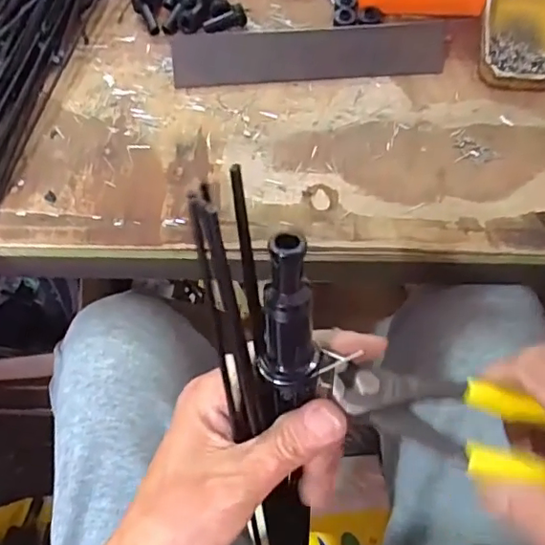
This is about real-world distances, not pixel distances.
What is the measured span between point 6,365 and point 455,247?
0.748 m

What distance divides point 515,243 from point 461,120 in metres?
0.111

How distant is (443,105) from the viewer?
44.6 cm

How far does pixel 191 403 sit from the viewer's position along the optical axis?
25.8 cm

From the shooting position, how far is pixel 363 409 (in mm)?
228

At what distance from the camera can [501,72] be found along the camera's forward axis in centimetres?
43.2

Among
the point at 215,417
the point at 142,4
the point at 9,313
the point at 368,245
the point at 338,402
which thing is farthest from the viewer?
the point at 9,313

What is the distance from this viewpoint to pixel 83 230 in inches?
16.02

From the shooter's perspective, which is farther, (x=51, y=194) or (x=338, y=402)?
(x=51, y=194)

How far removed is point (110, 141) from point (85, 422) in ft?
0.691

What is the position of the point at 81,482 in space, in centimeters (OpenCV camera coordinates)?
(-13.2, 14.5, 39.5)

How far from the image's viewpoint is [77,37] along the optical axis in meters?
0.484

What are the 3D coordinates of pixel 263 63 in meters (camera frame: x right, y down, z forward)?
(-0.007, -0.169, 0.462)

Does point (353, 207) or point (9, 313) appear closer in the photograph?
point (353, 207)

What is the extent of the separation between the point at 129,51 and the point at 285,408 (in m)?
0.370

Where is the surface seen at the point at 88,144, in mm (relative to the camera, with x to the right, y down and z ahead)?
(-143, -99, 442)

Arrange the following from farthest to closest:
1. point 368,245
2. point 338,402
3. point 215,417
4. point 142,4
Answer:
point 142,4, point 368,245, point 215,417, point 338,402

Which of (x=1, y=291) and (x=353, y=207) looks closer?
(x=353, y=207)

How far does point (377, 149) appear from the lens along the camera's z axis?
1.424 feet

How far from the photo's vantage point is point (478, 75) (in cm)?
45.2

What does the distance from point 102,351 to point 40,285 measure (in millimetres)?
628

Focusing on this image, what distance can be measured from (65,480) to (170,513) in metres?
0.199

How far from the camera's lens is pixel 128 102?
0.457 meters
